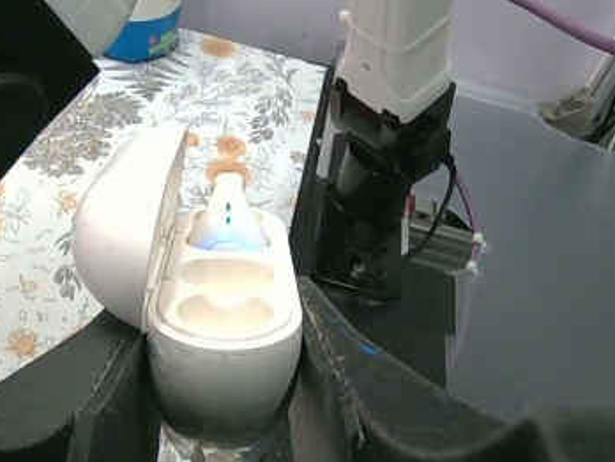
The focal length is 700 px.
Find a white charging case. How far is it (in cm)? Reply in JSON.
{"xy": [216, 314], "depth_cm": 10.3}
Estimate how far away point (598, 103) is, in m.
0.764
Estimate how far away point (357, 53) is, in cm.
45.7
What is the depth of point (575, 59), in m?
0.777
